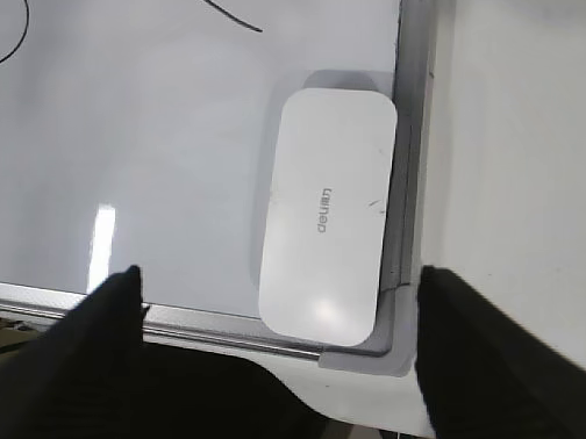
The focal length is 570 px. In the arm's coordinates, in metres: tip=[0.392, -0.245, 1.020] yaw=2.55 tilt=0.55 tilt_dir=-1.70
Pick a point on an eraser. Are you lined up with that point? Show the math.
Eraser: at (328, 215)
Spot straight below the gripper: (361, 256)
Error right in the picture ≈ -0.017 m
Error up in the picture ≈ 0.021 m
Picture right, in the arm's axes = (cos(yaw), sin(yaw)) = (cos(2.55), sin(2.55)) = (-0.830, 0.558)
Picture up, in the arm's axes = (-sin(yaw), cos(yaw)) = (-0.558, -0.830)
Move = error right × picture right + error up × picture up = -0.017 × (-0.830, 0.558) + 0.021 × (-0.558, -0.830) = (0.002, -0.027) m
Target = tip + move = (0.392, -0.245) + (0.002, -0.027) = (0.394, -0.272) m
Distance to move = √(0.002² + (-0.027)²) = 0.027 m
Lined up (within 0.02 m)? 0.027 ≥ 0.02, so no
